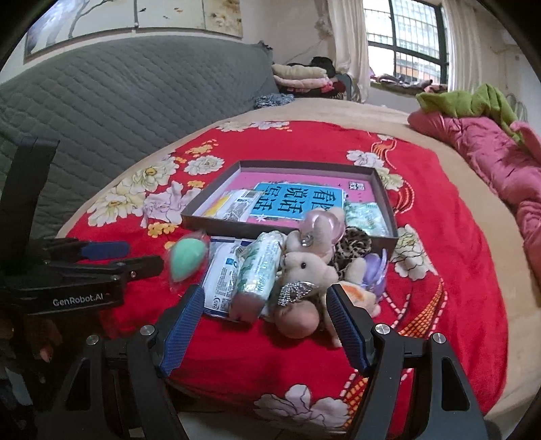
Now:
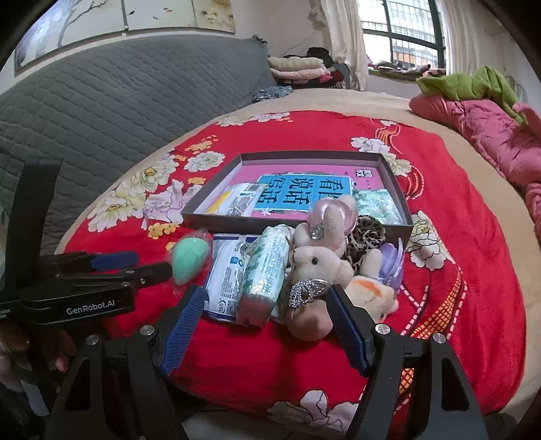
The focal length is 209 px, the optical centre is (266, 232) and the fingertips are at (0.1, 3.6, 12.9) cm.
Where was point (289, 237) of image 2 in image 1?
[281, 243]
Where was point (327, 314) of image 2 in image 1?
[313, 314]
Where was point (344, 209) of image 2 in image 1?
[333, 220]
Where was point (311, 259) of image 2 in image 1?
[301, 264]
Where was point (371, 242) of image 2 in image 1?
[357, 252]
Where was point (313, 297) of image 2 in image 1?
[300, 297]
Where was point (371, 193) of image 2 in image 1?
[361, 205]
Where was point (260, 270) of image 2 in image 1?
[253, 271]
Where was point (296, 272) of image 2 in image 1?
[286, 275]
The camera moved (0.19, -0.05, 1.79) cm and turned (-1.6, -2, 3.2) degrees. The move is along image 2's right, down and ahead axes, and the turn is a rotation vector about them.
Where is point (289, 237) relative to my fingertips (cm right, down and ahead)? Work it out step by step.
In image 1: (281, 243)
Lens distortion: small
Without the rotation = (281, 243) rotated by (1.6, 2, -3.2) degrees = (289, 236)
Disparity in y = 236 - 237 = -1 px, too small to triangulate
Depth by eye ≈ 19.3 cm
Right of the camera = (x - centre x) × depth / focal length = (289 - 266) × 19.3 / 209 = 2.1 cm
Down from the camera = (y - centre y) × depth / focal length = (237 - 232) × 19.3 / 209 = 0.5 cm
From the fingertips = (right, down, depth) - fingertips = (2.1, 0.5, 19.3) - (0.1, 3.6, 12.9) = (2.0, -3.1, 6.4) cm
Is that point where the fingertips would close? no
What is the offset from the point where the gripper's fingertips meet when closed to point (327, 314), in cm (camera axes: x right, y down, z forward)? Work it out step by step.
In image 1: (313, 314)
Lens distortion: small
Without the rotation = (313, 314) rotated by (1.6, 2, -3.2) degrees = (325, 305)
Disparity in y = 305 - 314 = -9 px, too small to triangulate
Depth by eye ≈ 14.1 cm
Right of the camera ≈ 4.4 cm
Down from the camera ≈ 6.1 cm
From the fingertips = (right, down, depth) - fingertips = (4.4, 6.1, 14.1) - (0.1, 3.6, 12.9) = (4.3, 2.5, 1.2) cm
Is that point where the fingertips would close? no
